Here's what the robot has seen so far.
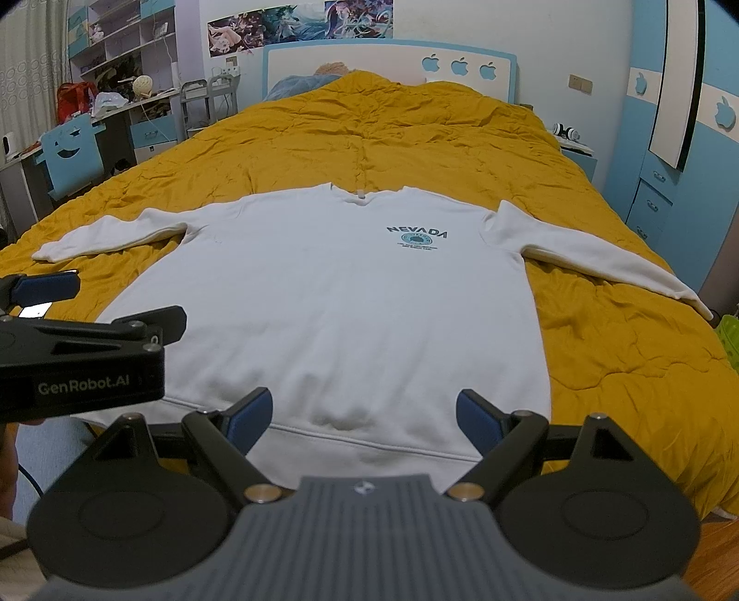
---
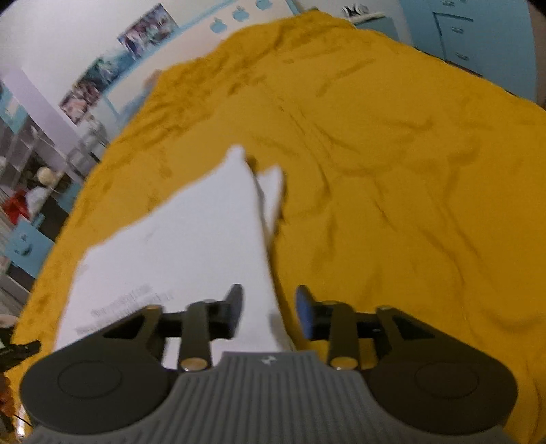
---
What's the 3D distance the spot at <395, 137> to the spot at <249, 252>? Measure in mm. 206 millimeters
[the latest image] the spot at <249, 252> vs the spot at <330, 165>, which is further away the spot at <330, 165>
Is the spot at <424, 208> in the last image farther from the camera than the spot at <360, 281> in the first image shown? no
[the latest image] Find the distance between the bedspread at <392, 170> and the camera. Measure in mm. 232 millimeters
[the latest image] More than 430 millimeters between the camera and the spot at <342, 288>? no
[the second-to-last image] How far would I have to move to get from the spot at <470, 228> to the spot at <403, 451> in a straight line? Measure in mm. 411 millimeters
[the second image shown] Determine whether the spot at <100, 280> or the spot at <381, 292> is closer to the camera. the spot at <381, 292>
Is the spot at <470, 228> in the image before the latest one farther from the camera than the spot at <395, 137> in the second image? yes
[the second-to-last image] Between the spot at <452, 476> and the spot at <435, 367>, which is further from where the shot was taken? the spot at <435, 367>
